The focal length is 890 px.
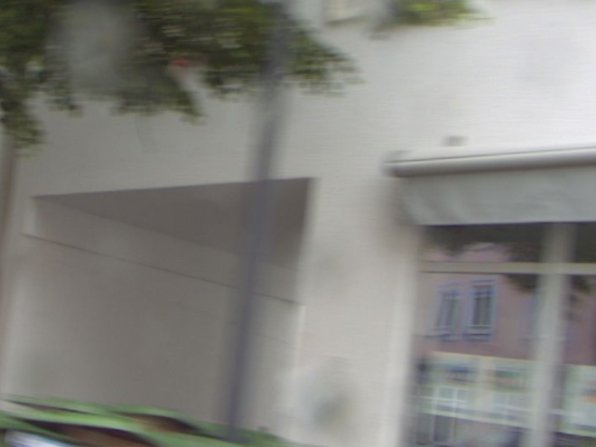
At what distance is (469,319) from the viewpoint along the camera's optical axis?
10.2m

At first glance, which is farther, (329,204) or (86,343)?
(86,343)

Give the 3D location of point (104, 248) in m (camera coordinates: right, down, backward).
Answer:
(-2.43, 0.28, -11.23)

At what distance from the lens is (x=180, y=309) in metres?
12.4

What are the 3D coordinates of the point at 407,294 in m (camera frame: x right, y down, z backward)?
(0.85, 0.56, -7.61)

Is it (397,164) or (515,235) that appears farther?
(515,235)

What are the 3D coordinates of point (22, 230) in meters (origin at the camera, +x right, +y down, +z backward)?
(-3.25, 0.04, -10.37)

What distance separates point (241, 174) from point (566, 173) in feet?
9.63

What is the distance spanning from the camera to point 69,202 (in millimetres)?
10493

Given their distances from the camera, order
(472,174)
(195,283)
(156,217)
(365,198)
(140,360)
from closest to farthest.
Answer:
(472,174) < (365,198) < (156,217) < (140,360) < (195,283)

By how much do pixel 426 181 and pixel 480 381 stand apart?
156 cm

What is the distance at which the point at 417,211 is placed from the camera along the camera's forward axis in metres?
7.40

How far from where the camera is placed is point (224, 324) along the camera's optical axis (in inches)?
515

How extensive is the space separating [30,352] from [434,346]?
495 centimetres

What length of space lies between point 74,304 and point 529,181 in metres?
5.99

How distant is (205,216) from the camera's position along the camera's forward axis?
10.5 meters

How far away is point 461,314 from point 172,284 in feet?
13.4

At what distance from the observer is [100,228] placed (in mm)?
11218

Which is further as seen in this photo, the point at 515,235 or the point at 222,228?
the point at 222,228

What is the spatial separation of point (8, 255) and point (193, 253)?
115 inches

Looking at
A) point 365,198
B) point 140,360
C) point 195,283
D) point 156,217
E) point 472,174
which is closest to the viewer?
point 472,174

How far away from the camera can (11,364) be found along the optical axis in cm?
1014

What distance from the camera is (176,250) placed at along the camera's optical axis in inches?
482
